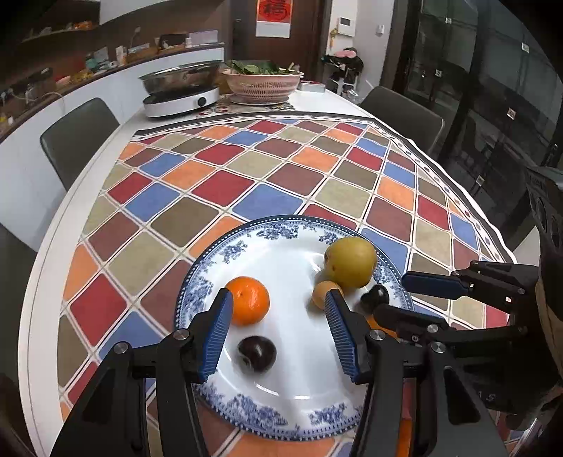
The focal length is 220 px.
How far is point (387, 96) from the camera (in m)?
0.61
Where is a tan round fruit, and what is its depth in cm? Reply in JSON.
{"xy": [350, 259], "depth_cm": 17.5}
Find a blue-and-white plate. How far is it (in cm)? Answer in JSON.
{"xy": [305, 397], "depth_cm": 13.4}
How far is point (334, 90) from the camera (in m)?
1.67
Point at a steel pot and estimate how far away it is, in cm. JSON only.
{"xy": [192, 75], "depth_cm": 41.4}
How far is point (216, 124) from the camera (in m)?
0.45
